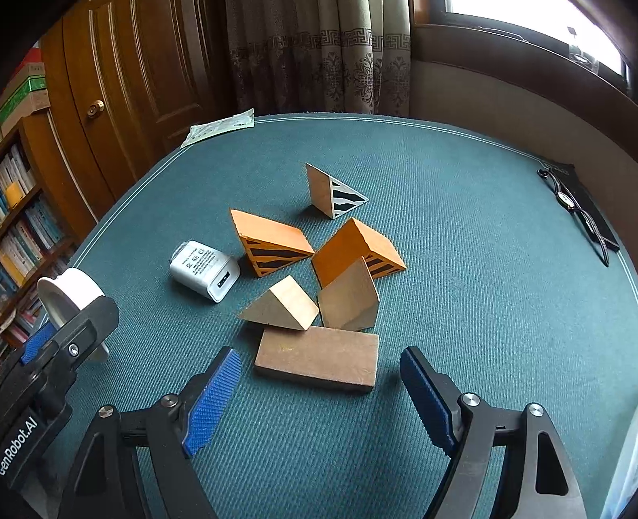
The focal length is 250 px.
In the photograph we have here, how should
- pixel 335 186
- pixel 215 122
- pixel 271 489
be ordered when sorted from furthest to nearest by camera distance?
pixel 215 122 > pixel 335 186 > pixel 271 489

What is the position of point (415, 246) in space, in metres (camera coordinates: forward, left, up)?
(0.173, -0.070, 0.010)

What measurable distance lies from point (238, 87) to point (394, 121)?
646 millimetres

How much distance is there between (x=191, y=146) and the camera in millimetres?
379

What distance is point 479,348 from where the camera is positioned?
11.6cm

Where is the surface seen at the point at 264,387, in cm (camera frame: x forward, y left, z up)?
(11.7, 2.9, -6.7)

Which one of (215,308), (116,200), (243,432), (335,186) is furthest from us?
(116,200)

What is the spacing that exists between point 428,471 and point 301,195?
227 millimetres

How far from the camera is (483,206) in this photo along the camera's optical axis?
0.200 meters

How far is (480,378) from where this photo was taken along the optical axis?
0.105 meters

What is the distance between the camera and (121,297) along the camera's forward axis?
0.546ft

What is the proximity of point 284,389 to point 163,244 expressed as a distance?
7.00 inches

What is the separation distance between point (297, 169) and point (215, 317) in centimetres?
18.2

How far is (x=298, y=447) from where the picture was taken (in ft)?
0.310

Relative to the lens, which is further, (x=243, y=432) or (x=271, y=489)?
(x=243, y=432)

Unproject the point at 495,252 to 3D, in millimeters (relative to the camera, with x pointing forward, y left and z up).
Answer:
(162, -139, 9)

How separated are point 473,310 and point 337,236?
10.0cm

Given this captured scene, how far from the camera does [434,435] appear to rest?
0.064 m

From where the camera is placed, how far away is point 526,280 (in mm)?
142

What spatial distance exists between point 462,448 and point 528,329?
4.85 inches

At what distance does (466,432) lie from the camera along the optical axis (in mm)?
51

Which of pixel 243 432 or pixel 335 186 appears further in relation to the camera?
pixel 335 186
